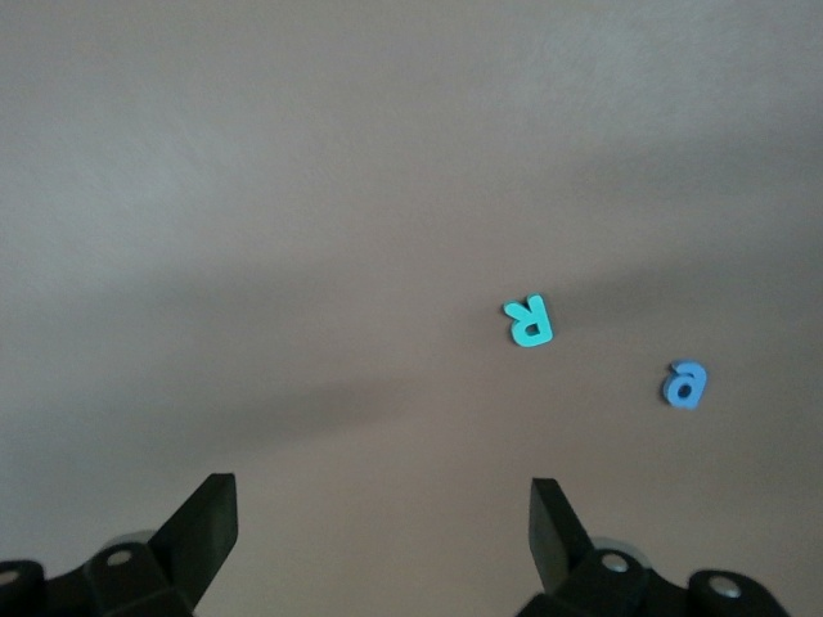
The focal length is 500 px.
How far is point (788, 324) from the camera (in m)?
0.339
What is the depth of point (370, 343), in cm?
34.9
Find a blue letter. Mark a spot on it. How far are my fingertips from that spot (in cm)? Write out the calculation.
Where the fingertips would meet: pixel (384, 502), depth ≈ 16.4 cm
Blue letter: pixel (533, 327), depth ≈ 34.1 cm
Ahead = object depth - fingertip depth = 34.1 - 16.4 = 17.7 cm
Right of the fingertips ≈ 9.1 cm
Down from the fingertips ≈ -5.3 cm
Straight-line distance = sqrt(ahead^2 + right^2 + down^2) = sqrt(17.7^2 + 9.1^2 + (-5.3)^2) = 20.6 cm
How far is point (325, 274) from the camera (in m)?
0.336
